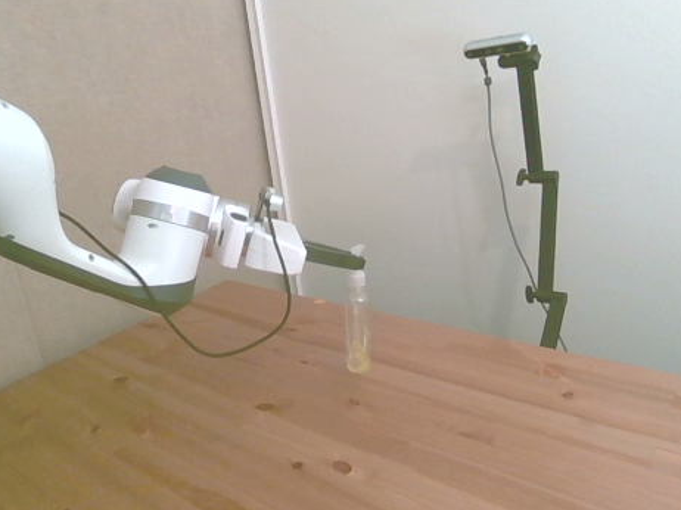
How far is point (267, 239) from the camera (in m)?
0.735
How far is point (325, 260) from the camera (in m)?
0.828
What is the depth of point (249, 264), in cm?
74.2
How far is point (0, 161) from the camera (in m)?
0.502
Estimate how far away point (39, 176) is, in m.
0.536
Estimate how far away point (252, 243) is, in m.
0.740
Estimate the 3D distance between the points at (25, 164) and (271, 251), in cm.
31.0
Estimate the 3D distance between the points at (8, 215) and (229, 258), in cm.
27.9
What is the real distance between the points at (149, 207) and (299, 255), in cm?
19.5
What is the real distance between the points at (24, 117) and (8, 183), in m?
0.066
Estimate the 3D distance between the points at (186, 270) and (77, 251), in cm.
13.5
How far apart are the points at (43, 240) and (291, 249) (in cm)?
29.1
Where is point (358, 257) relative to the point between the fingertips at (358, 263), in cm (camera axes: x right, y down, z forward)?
-0.1, -0.9, -1.1
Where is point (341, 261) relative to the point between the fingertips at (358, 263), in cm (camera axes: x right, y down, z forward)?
-2.7, -0.3, -1.7
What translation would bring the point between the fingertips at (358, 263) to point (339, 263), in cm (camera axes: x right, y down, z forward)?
-2.9, -0.1, -1.7
